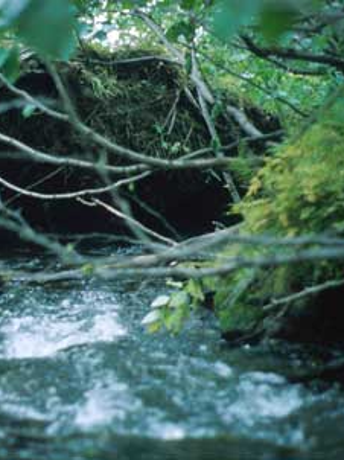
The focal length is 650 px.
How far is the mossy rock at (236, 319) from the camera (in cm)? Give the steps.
Opposite edges: (218, 324), (263, 311)
True span ~ 32.8 cm
Apparent span = sqrt((263 - 218)**2 + (324 - 311)**2) = 47 px
Depth = focal length * true span / apparent span = 650 * 32.8 / 47 = 453.6 cm
